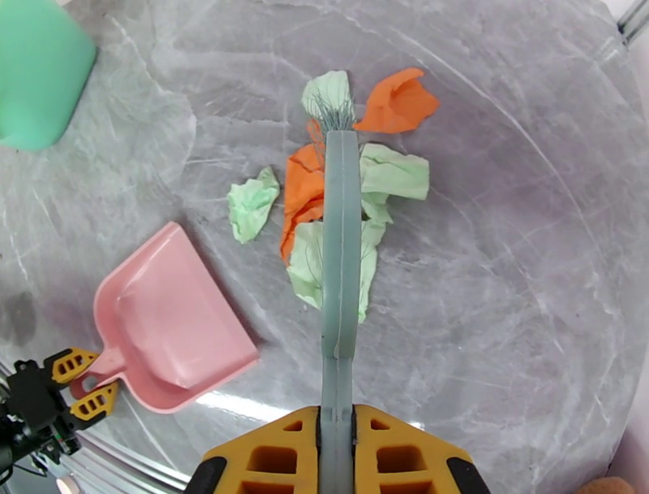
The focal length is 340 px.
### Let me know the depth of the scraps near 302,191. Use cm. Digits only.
28.1

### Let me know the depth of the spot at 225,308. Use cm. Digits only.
29.0

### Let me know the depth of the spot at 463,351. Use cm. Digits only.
26.8

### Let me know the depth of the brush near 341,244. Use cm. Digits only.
7.8

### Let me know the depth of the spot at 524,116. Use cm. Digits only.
27.6

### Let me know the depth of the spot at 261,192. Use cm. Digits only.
28.7

